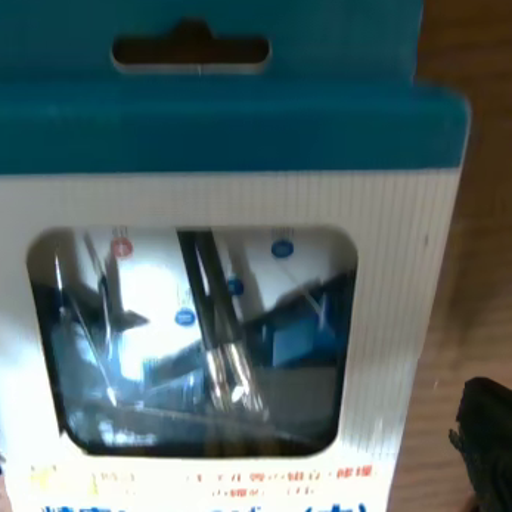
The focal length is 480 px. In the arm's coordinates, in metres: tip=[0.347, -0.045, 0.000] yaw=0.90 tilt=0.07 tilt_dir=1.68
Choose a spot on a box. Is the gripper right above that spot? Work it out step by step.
Box: pixel (185, 173)
Going straight down, the gripper lands at: (223, 419)
Offset right in the image ≈ -0.006 m
Offset up in the image ≈ 0.053 m
Image right, in the arm's axes = (cos(yaw), sin(yaw)) = (cos(0.90), sin(0.90)) = (0.622, 0.783)
Image up, in the arm's axes = (-sin(yaw), cos(yaw)) = (-0.783, 0.622)
Move = offset right × image right + offset up × image up = -0.006 × (0.622, 0.783) + 0.053 × (-0.783, 0.622) = (-0.045, 0.028) m
Goal = tip + move = (0.347, -0.045) + (-0.045, 0.028) = (0.302, -0.017) m
Length of the move = √((-0.045)² + 0.028²) = 0.053 m
Lined up (within 0.02 m)? 0.053 ≥ 0.02, so no
